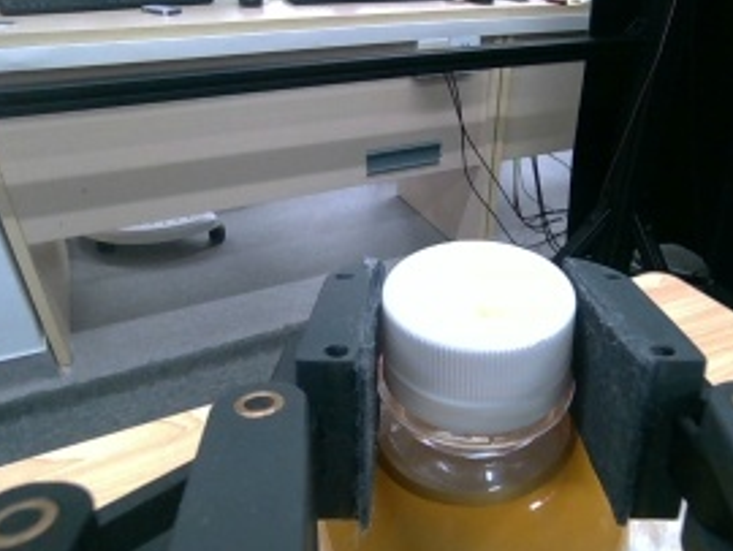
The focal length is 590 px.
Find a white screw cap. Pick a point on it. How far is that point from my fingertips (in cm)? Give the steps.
Where the fingertips would meet: at (460, 313), depth ≈ 11.4 cm
White screw cap: at (479, 316), depth ≈ 8.2 cm
Forward = object depth - fingertip depth = 8.2 - 11.4 = -3.2 cm
Right of the fingertips ≈ 0.0 cm
Down from the fingertips ≈ -0.2 cm
Distance = √(forward² + right² + down²) = √((-3.2)² + 0.0² + (-0.2)²) = 3.2 cm
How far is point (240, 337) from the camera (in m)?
1.500
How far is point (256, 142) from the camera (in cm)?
136.3
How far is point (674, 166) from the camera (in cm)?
150.2
